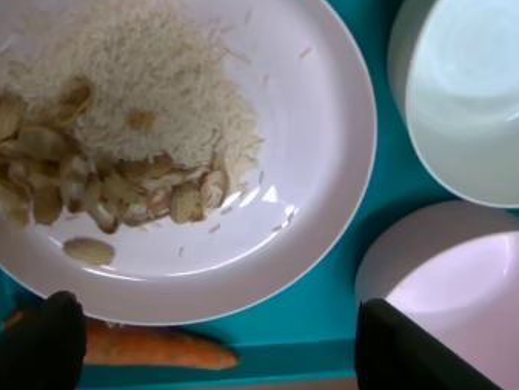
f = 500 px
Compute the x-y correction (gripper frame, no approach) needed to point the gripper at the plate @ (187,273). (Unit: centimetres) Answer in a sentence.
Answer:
The alignment correction needed for the plate @ (187,273) in the end effector's frame is 1.8 centimetres to the left and 10.6 centimetres down.
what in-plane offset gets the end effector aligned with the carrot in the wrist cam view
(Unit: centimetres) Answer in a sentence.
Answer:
For a straight-on approach to the carrot, shift the end effector 5.1 centimetres to the left and 14.1 centimetres down.
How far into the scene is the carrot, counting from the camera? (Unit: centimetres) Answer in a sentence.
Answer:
Measured from the camera, the carrot is 26.4 centimetres away.
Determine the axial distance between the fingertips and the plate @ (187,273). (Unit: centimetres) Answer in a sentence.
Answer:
Measured along the approach axis, the fingertips are short of the plate @ (187,273) by 13.6 centimetres.
